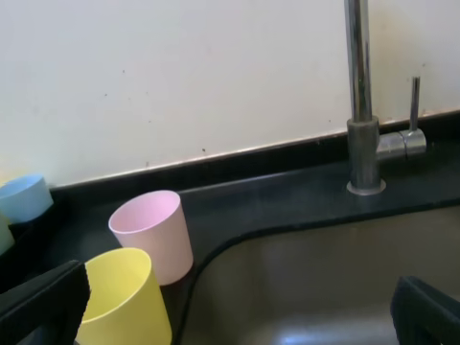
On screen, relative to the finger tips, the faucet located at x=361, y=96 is higher.
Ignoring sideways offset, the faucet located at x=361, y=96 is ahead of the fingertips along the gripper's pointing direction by 11.3 inches.
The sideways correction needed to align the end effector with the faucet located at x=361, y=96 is 5.2 inches right.
